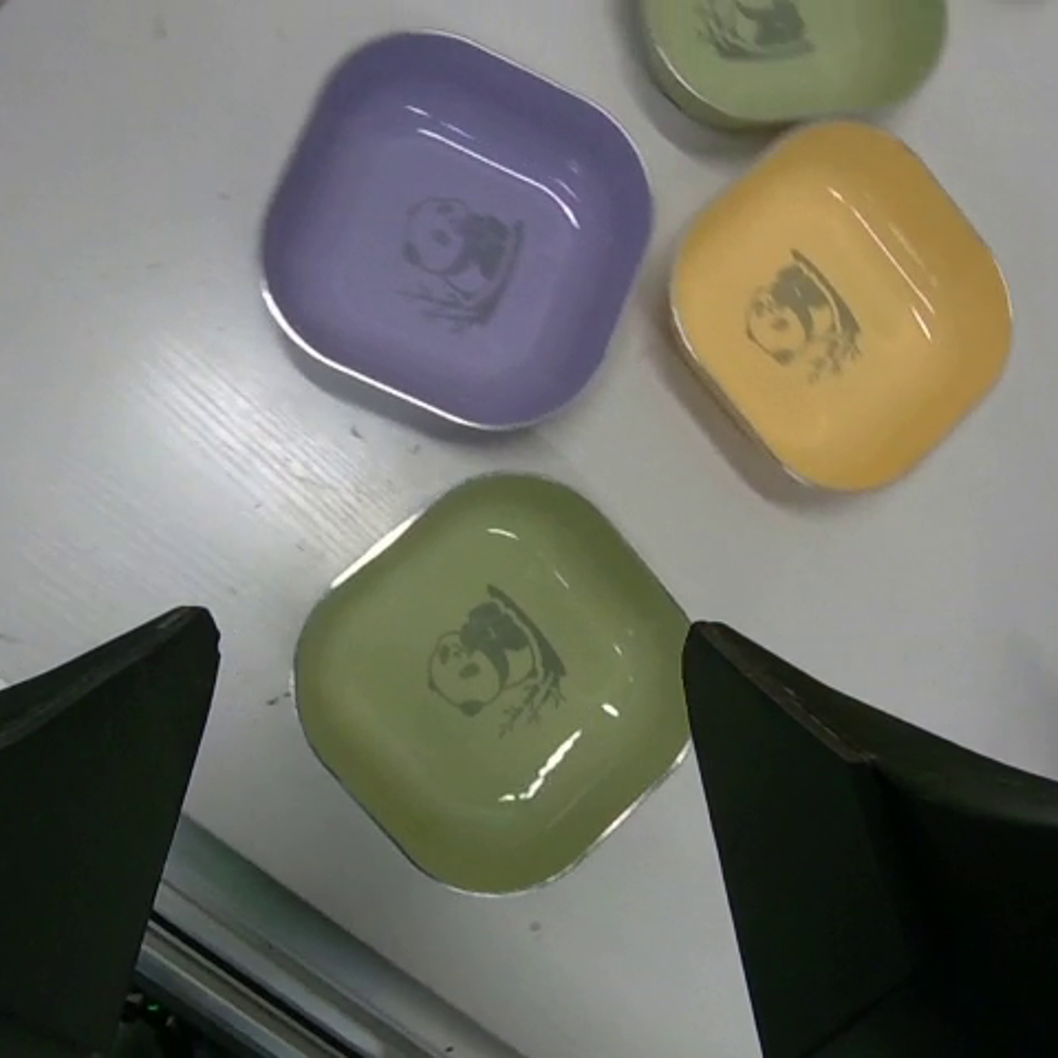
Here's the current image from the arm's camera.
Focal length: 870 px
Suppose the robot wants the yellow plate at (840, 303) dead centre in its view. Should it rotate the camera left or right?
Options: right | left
right
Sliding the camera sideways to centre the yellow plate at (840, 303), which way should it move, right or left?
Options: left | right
right
